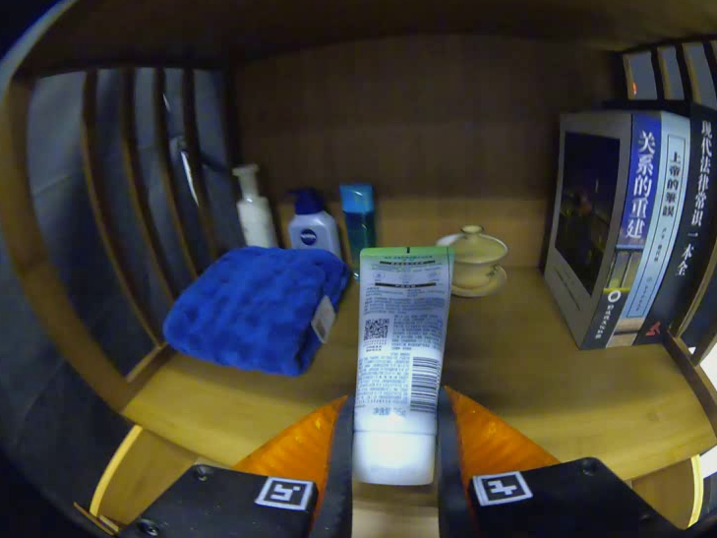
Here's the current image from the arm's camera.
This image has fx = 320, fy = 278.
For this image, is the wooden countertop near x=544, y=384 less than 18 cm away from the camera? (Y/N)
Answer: N
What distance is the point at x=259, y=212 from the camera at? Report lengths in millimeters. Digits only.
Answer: 449
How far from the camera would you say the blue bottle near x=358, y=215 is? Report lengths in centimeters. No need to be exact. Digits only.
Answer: 40
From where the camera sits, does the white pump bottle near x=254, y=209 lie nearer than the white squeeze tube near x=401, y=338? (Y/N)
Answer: N
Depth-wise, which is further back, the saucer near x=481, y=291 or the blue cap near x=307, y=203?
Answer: blue cap
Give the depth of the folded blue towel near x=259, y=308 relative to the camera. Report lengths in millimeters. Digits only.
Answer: 308
